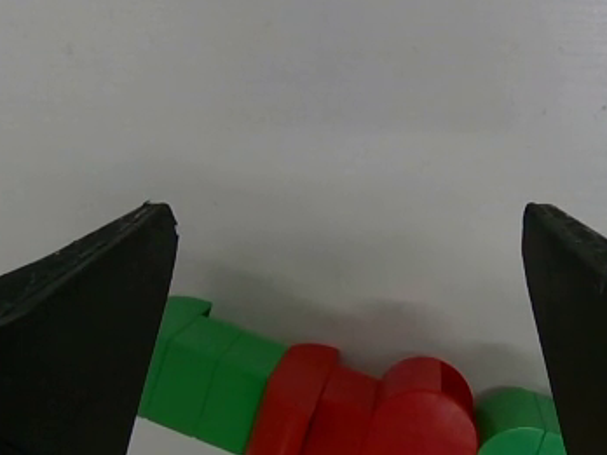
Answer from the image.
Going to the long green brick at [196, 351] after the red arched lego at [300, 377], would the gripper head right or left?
left
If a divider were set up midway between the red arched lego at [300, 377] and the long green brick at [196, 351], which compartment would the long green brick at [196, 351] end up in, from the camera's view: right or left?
left
